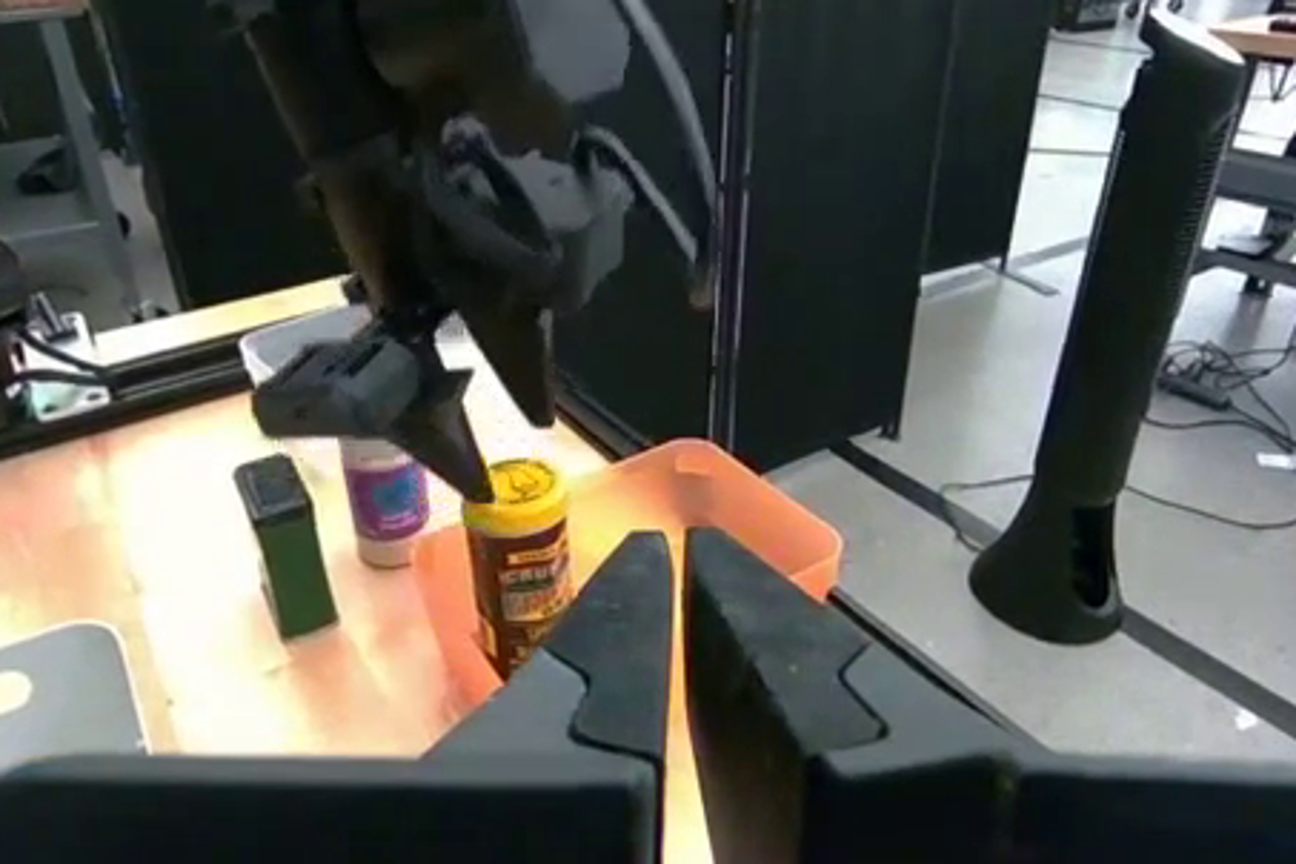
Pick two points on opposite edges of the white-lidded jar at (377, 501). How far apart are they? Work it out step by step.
Actual span ≈ 4.5 cm
Endpoints: (349, 506), (428, 493)
Span in the image = sqrt((428 - 349)^2 + (506 - 493)^2) = 80 px
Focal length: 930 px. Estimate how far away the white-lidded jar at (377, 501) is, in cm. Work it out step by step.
Depth = focal length * actual span / span in the image = 930 * 4.5 / 80 = 52.3 cm
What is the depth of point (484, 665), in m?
0.390
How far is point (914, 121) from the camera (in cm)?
181.4
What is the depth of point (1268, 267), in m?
2.484
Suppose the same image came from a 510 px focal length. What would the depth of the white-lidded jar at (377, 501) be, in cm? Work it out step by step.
Depth = focal length * actual span / span in the image = 510 * 4.5 / 80 = 28.7 cm
